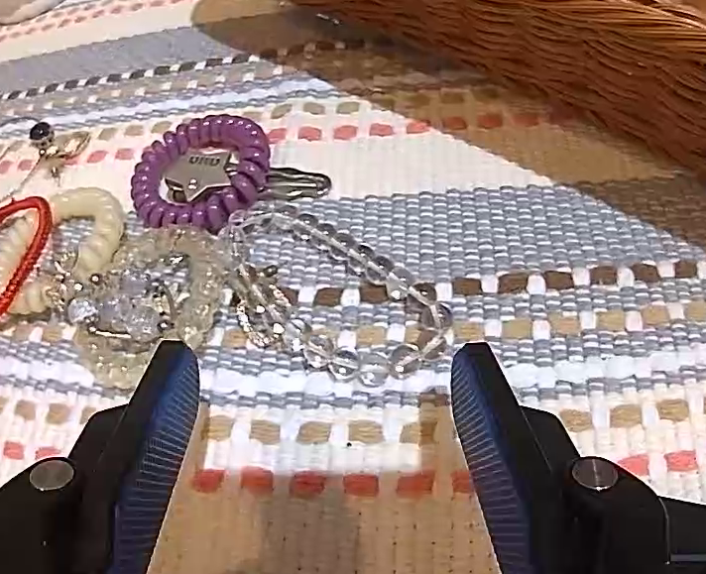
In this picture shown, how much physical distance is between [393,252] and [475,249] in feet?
0.08

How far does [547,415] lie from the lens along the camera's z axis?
9.8 cm

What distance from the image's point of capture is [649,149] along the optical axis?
7.18 inches

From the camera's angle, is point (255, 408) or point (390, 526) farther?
point (255, 408)

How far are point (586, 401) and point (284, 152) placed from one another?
0.425ft

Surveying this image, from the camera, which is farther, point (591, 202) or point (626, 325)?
point (591, 202)

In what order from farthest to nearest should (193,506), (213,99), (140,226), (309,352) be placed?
(213,99)
(140,226)
(309,352)
(193,506)

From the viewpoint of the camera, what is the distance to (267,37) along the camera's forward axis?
10.01 inches

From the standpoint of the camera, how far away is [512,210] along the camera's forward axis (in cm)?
18.0

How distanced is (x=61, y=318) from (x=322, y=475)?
0.329ft

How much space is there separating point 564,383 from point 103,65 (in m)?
0.25

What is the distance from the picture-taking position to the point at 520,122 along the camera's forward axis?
0.20 m

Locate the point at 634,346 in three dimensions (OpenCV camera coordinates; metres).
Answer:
(0.073, 0.017, 0.148)

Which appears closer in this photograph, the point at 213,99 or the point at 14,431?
the point at 14,431

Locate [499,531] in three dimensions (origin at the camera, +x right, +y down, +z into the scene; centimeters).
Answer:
(2.3, 3.9, 8.9)

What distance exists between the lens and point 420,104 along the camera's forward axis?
0.21 meters

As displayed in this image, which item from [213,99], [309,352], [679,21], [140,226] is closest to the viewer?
[679,21]

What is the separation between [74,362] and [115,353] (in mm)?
16

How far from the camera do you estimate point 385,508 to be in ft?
0.45

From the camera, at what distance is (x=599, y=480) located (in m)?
0.08

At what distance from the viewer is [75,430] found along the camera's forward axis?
158mm

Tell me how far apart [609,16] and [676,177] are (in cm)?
7.0

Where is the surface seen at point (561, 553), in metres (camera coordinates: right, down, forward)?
(0.027, 0.036, 0.071)
